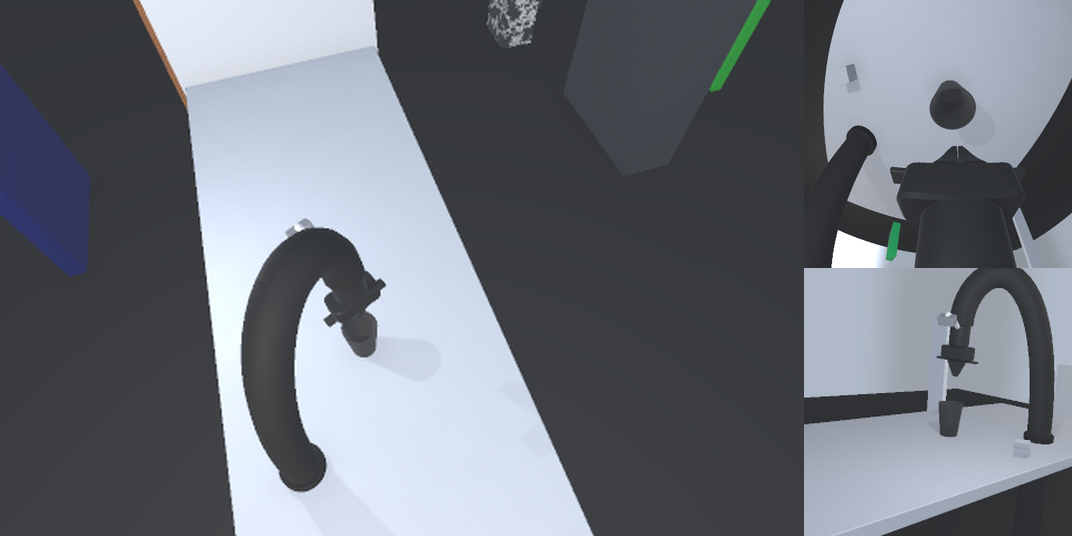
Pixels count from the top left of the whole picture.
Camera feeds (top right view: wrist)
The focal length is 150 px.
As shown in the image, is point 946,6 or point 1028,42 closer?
point 946,6

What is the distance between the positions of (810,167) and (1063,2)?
106.34 inches

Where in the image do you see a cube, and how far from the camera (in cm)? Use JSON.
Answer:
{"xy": [845, 74], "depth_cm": 26.5}

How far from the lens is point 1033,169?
1.496 metres

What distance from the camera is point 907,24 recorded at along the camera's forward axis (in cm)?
24.6

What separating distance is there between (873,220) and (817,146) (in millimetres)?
1579

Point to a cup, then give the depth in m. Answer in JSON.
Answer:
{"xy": [952, 106], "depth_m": 0.316}

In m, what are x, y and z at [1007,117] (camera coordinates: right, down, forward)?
(0.174, -0.038, 0.353)

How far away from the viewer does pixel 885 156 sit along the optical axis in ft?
1.393

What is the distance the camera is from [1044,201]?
197.7cm

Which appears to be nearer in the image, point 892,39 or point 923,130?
point 892,39

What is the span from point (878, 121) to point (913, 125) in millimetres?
92

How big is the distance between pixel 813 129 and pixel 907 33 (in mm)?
1643

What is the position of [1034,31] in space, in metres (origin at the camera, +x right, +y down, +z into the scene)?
(0.212, -0.224, 0.234)

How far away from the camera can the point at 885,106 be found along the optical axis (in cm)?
34.3

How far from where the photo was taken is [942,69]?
29.6 cm

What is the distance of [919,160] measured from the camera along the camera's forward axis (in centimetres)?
42.8

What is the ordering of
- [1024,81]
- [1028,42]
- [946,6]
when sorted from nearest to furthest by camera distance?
[946,6], [1028,42], [1024,81]

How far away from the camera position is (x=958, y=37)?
258mm
